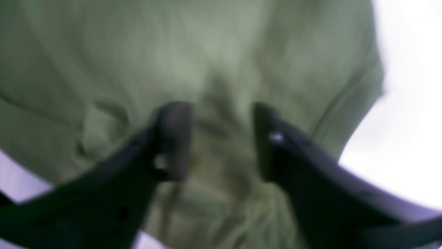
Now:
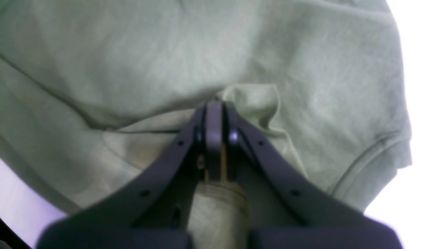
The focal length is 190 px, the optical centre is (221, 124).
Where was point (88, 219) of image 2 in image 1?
on the gripper
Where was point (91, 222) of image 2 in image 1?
on the gripper
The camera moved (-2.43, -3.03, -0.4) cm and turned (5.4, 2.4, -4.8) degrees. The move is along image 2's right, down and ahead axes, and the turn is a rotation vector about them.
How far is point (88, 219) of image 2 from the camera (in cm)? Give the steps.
Same point in image 1: it moves with the camera, so can't triangulate
Depth by eye ≈ 4.8 cm
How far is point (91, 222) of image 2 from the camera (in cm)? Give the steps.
Same point in image 1: it moves with the camera, so can't triangulate
Depth by eye ≈ 4.8 cm
